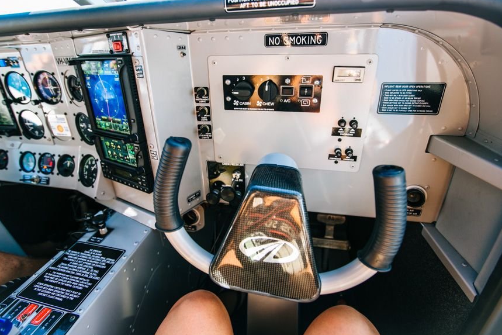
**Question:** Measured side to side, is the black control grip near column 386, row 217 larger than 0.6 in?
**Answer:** yes

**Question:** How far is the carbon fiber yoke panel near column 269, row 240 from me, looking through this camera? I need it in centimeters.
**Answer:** 35.6

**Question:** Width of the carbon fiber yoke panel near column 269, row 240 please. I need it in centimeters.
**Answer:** 10.8

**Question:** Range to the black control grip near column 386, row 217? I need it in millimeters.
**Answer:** 322

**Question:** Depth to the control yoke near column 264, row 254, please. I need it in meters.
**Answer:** 0.366

